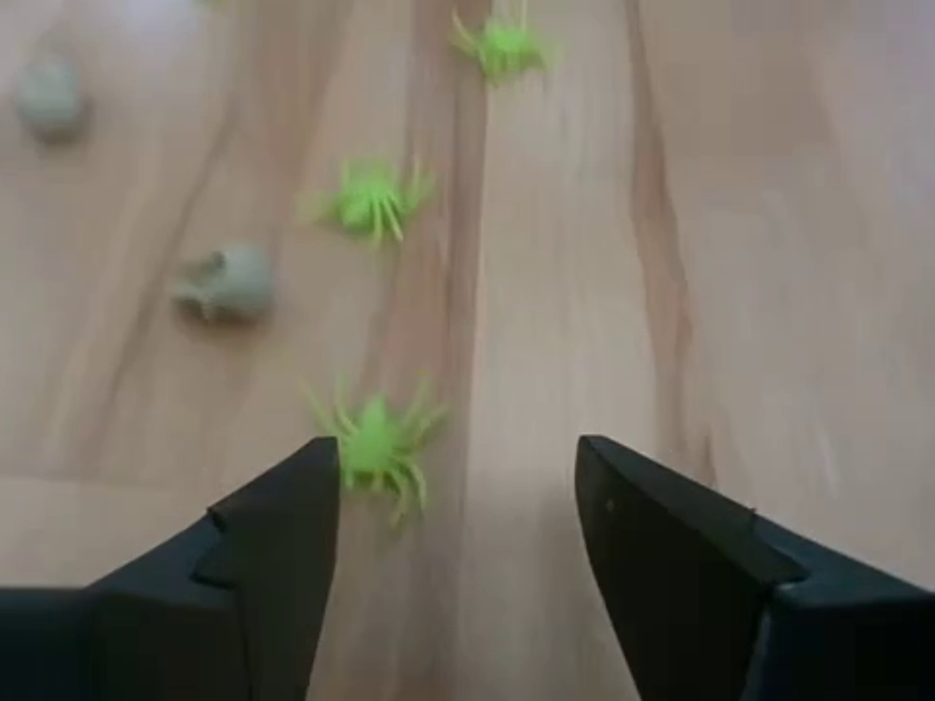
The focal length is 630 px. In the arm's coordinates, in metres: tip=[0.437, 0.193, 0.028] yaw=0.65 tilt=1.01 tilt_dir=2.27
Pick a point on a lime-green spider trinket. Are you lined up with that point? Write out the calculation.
Lime-green spider trinket: at (378, 439)
Where the gripper would land if lowered straight down: (453, 486)
Gap right in the image ≈ -0.015 m
Gap up in the image ≈ 0.009 m
Image right, in the arm's axes = (cos(yaw), sin(yaw)) = (cos(0.65), sin(0.65)) = (0.796, 0.605)
Image up, in the arm's axes = (-sin(yaw), cos(yaw)) = (-0.605, 0.796)
Move = gap right × image right + gap up × image up = -0.015 × (0.796, 0.605) + 0.009 × (-0.605, 0.796) = (-0.017, -0.002) m
New position = tip + move = (0.437, 0.193) + (-0.017, -0.002) = (0.420, 0.191) m
Distance to move = √((-0.017)² + (-0.002)²) = 0.017 m
Lined up (within 0.02 m)? 0.017 < 0.02, so yes
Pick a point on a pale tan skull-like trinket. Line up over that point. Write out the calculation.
Pale tan skull-like trinket: at (228, 283)
Where the gripper would land if lowered straight down: (453, 486)
Gap right in the image ≈ -0.044 m
Gap up in the image ≈ 0.037 m
Image right, in the arm's axes = (cos(yaw), sin(yaw)) = (cos(0.65), sin(0.65)) = (0.796, 0.605)
Image up, in the arm's axes = (-sin(yaw), cos(yaw)) = (-0.605, 0.796)
Move = gap right × image right + gap up × image up = -0.044 × (0.796, 0.605) + 0.037 × (-0.605, 0.796) = (-0.057, 0.003) m
New position = tip + move = (0.437, 0.193) + (-0.057, 0.003) = (0.380, 0.196) m
Distance to move = √((-0.057)² + 0.003²) = 0.057 m
Lined up before moving (within 0.02 m)? 0.057 ≥ 0.02, so no
